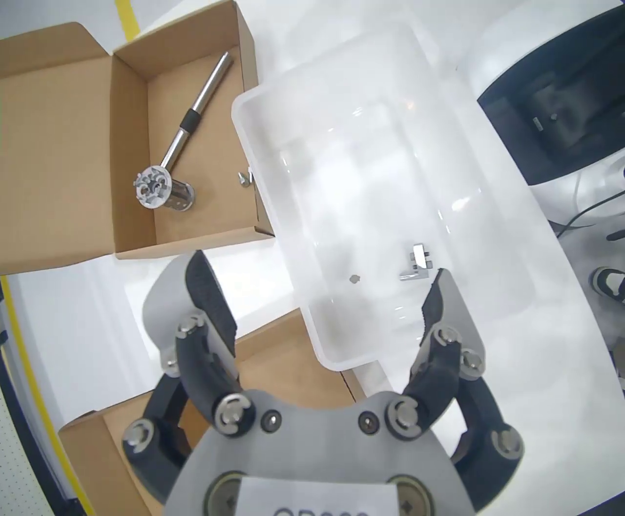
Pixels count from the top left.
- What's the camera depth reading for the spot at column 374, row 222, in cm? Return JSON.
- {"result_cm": 30.3}
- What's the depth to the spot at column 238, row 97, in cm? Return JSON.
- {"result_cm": 26.6}
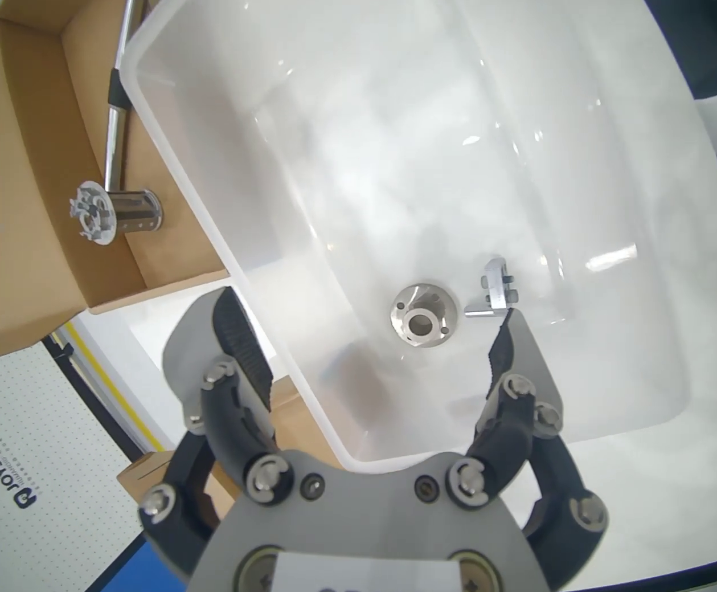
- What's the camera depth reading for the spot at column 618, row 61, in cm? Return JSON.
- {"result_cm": 14.6}
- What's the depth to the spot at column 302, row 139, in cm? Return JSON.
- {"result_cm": 21.7}
